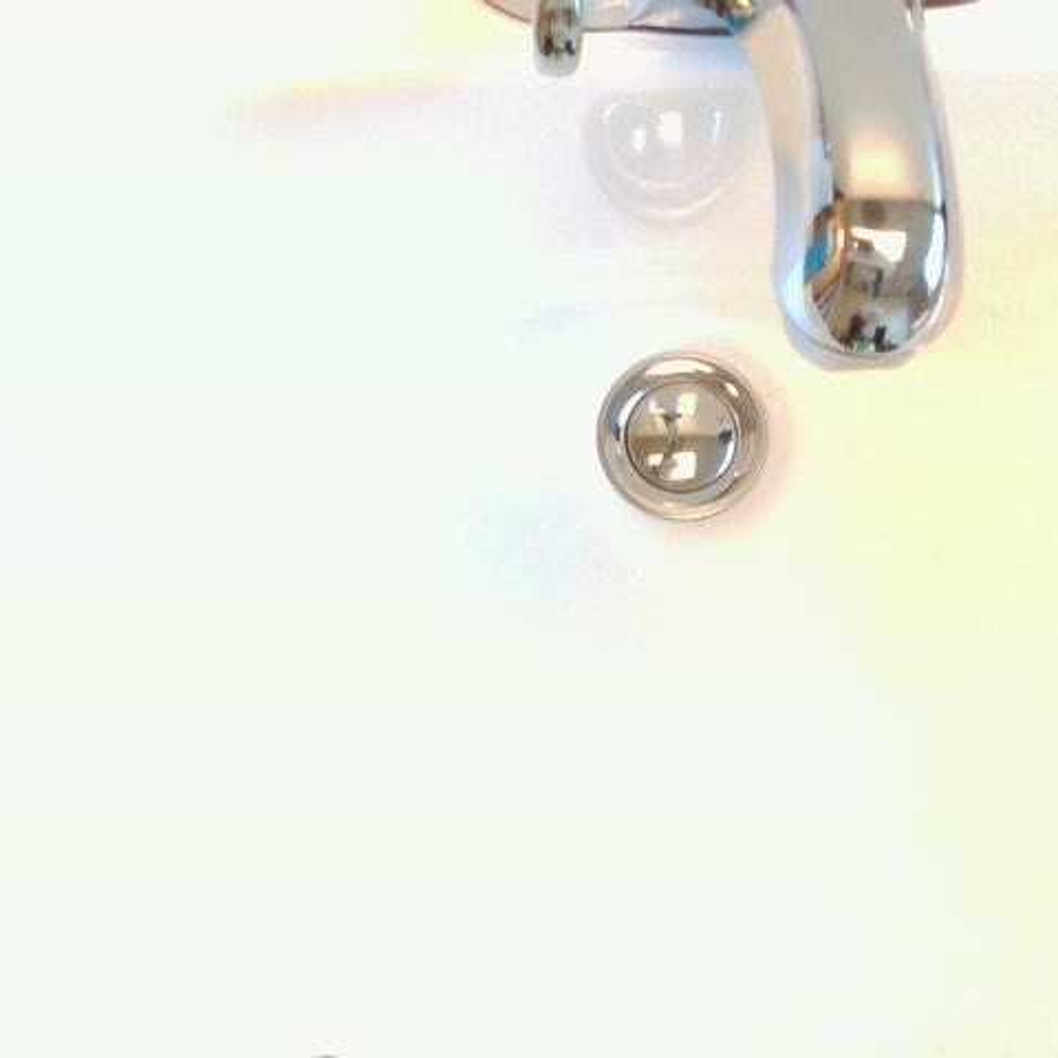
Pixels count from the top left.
The drain at column 684, row 437 is roughly 2.1 in across.
